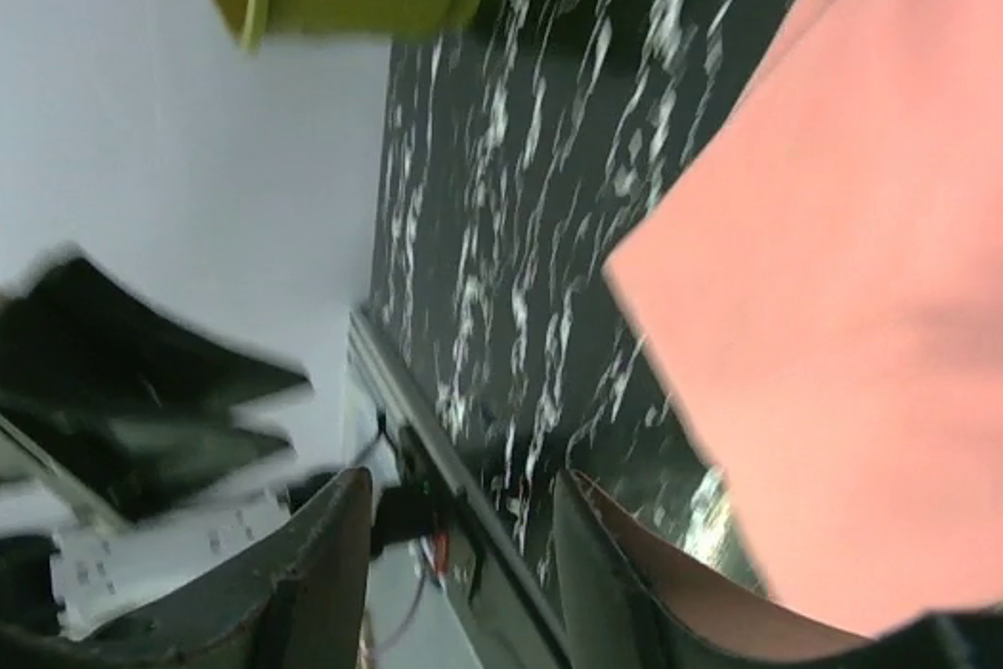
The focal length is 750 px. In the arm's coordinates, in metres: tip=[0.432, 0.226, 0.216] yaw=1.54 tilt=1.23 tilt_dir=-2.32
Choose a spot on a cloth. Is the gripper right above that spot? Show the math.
Cloth: at (847, 287)
Going straight down, the gripper lands at: (968, 393)
Gap right in the image ≈ -0.047 m
Gap up in the image ≈ 0.028 m
Image right, in the arm's axes = (cos(yaw), sin(yaw)) = (cos(1.54), sin(1.54)) = (0.031, 1.000)
Image up, in the arm's axes = (-sin(yaw), cos(yaw)) = (-1.000, 0.031)
Move = gap right × image right + gap up × image up = -0.047 × (0.031, 1.000) + 0.028 × (-1.000, 0.031) = (-0.029, -0.046) m
New position = tip + move = (0.432, 0.226) + (-0.029, -0.046) = (0.403, 0.180) m
Distance to move = √((-0.029)² + (-0.046)²) = 0.054 m
Lined up (within 0.02 m)? 0.054 ≥ 0.02, so no
